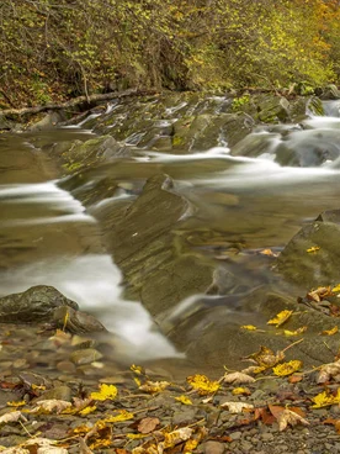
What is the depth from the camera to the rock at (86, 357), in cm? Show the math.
Edges: (71, 359), (102, 354)
Physical size parallel to the image plane ≈ 20.3 cm
Size in the image = √((102 − 71)² + (359 − 354)²) = 31 px
Focal length ≈ 580 px
Depth = focal length × physical size ÷ size in the image = 580 × 20.3 ÷ 31 = 379.8 cm
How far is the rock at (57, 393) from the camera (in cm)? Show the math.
Edges: (38, 396), (71, 397)
Physical size parallel to the image plane ≈ 17.8 cm
Size in the image = √((71 − 38)² + (397 − 396)²) = 33 px
Depth = focal length × physical size ÷ size in the image = 580 × 17.8 ÷ 33 = 312.8 cm
